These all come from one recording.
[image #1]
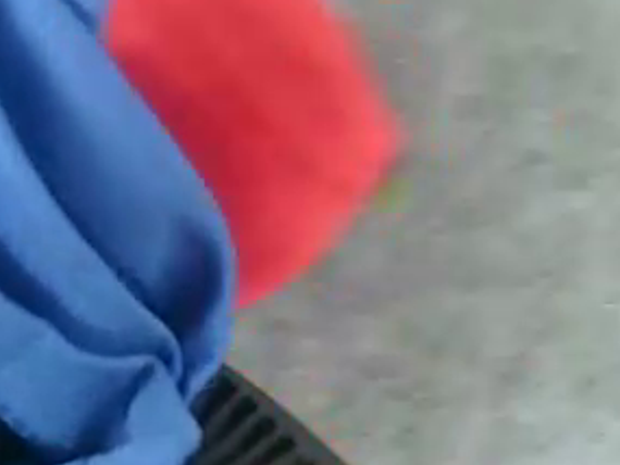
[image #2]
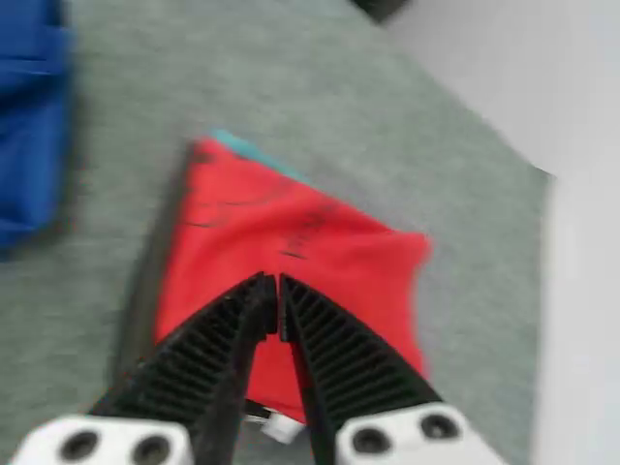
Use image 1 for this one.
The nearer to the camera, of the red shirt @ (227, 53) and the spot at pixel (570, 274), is the red shirt @ (227, 53).
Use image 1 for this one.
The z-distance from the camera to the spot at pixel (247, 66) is 21 cm.
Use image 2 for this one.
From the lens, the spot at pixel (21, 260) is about 23 cm away.
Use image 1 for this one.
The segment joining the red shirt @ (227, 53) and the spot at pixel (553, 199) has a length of 11 cm.
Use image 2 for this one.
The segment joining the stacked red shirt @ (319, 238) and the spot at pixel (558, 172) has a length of 41 cm.
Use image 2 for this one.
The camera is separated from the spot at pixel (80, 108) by 26 cm.
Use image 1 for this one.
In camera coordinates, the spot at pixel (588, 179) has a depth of 27 cm.
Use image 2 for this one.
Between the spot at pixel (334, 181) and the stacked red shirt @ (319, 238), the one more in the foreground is the stacked red shirt @ (319, 238).
